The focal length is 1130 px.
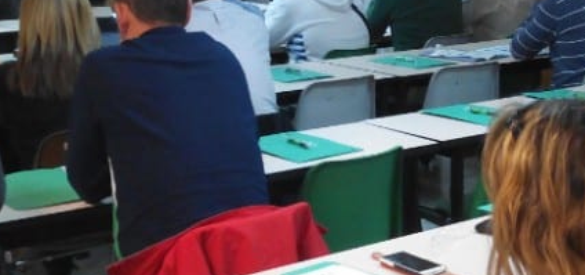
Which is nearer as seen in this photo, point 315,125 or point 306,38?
point 315,125

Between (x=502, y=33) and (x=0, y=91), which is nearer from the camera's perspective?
(x=0, y=91)

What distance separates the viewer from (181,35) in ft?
9.28

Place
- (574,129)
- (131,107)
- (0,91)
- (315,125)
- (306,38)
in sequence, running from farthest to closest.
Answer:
(306,38), (315,125), (0,91), (131,107), (574,129)

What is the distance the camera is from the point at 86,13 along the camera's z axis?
13.3 ft

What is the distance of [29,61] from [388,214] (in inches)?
53.9

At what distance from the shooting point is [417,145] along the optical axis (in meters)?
3.66

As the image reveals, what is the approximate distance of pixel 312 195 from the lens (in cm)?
313

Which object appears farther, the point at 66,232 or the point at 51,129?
the point at 51,129

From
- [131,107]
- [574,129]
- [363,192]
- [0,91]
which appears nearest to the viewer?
[574,129]

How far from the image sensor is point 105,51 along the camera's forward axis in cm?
273

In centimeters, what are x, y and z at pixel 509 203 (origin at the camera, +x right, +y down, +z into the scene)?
(28, 9, 144)

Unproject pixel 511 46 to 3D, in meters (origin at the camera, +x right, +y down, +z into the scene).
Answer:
(1.10, -0.46, 5.62)

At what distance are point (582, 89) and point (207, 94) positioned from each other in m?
2.49

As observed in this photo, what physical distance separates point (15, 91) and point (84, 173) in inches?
49.0

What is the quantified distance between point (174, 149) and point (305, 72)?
102 inches

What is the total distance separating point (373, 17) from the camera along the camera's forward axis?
6843mm

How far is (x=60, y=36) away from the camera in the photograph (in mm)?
3939

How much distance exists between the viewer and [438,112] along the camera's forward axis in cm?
421

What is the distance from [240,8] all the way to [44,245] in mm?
1273

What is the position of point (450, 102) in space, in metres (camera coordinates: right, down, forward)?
(0.72, -0.16, 5.12)

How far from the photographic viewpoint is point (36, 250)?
3560mm

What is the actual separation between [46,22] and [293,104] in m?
1.49
